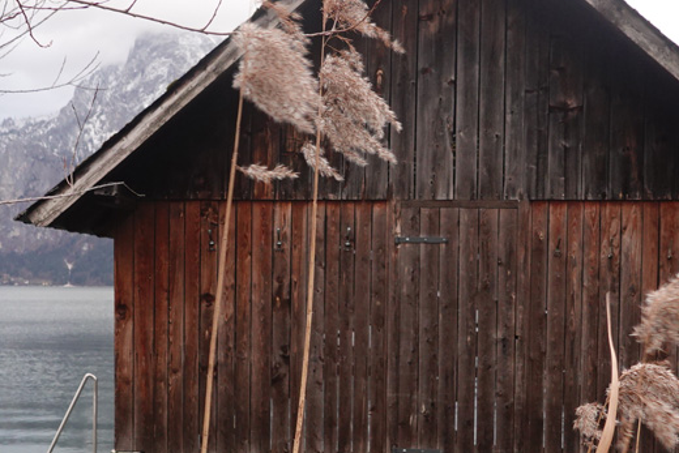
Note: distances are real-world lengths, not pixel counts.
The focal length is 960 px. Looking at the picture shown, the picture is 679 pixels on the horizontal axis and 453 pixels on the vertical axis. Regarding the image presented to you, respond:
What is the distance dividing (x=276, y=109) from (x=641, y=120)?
6.56m

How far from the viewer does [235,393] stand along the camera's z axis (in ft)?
28.6

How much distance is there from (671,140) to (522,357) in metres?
2.27

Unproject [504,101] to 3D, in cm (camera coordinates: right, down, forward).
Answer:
(144, -108, 867)

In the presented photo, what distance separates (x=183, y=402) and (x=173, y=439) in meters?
0.37

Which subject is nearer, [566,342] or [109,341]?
[566,342]

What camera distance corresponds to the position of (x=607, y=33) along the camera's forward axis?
8.63 meters

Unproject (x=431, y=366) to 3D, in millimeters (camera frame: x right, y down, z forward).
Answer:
(831, 1271, 8688)

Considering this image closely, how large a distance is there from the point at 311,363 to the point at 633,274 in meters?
2.96

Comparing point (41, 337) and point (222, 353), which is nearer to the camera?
point (222, 353)

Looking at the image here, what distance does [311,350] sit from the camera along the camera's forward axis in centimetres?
886

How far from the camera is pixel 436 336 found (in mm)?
8702

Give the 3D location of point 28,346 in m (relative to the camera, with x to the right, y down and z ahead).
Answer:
(-19.29, 7.43, 58.54)

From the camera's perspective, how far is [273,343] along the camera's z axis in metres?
8.73

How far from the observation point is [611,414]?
164cm

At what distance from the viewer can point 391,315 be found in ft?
28.7

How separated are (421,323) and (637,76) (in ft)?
9.31

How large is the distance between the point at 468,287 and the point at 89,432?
66.5ft

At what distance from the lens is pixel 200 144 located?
8.79 meters

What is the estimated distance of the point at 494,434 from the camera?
28.3 feet

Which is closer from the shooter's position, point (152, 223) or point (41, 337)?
point (152, 223)
